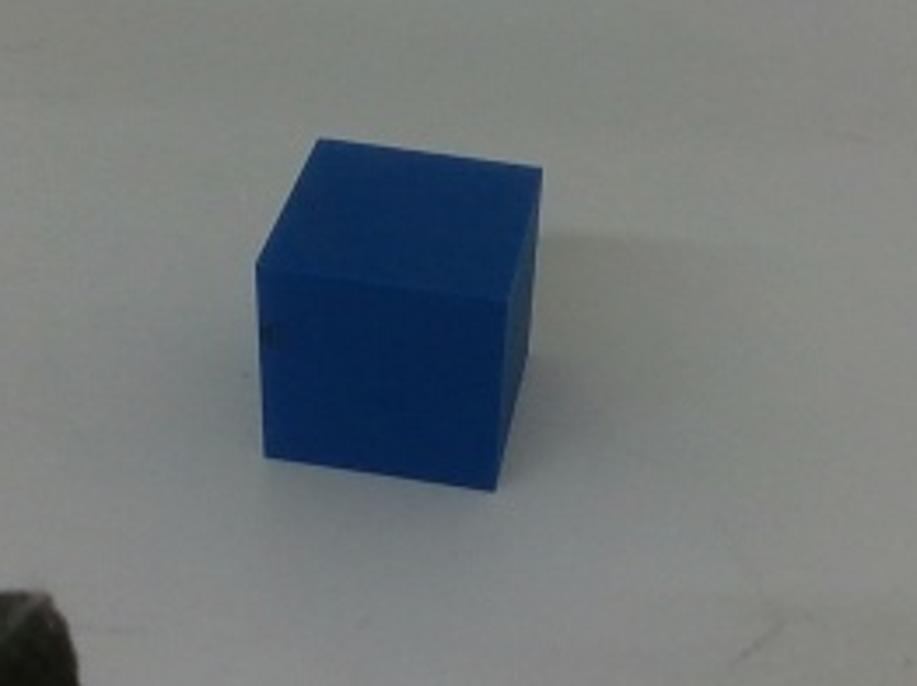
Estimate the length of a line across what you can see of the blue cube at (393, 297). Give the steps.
Real size ≈ 6.8 cm
Edges: (370, 470), (413, 151)
Apparent size = √((413 − 370)² + (470 − 151)²) = 322 px
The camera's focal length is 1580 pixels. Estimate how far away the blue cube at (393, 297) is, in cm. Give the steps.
Distance from the camera = focal length × real size / apparent size = 1580 × 6.8 / 322 = 33.4 cm
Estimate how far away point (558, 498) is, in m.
0.325
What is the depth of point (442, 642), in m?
0.292
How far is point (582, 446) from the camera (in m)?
0.339
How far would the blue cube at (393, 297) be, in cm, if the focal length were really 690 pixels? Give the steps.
Distance from the camera = focal length × real size / apparent size = 690 × 6.8 / 322 = 14.6 cm
